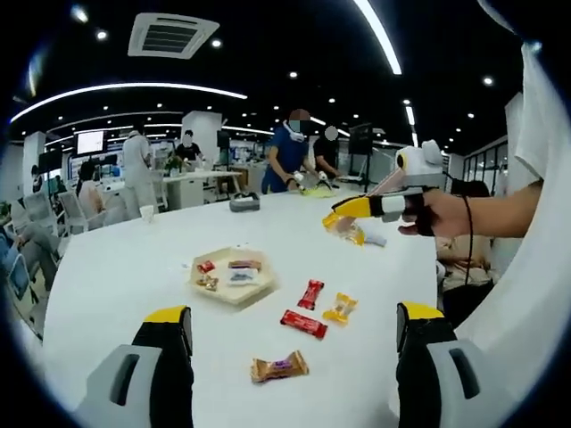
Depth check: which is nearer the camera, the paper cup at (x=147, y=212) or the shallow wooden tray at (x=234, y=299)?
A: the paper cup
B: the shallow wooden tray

B

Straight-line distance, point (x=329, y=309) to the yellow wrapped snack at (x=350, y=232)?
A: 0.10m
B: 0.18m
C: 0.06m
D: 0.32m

B

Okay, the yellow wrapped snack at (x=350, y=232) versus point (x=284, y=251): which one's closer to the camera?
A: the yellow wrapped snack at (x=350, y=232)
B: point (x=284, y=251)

A

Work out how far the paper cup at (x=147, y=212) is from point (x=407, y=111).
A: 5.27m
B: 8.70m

A

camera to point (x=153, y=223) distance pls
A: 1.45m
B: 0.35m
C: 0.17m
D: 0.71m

D

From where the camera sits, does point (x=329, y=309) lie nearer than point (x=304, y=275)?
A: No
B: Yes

B

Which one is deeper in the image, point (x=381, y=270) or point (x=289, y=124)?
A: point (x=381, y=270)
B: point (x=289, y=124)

B

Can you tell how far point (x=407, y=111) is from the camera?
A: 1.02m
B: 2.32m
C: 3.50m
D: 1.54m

C

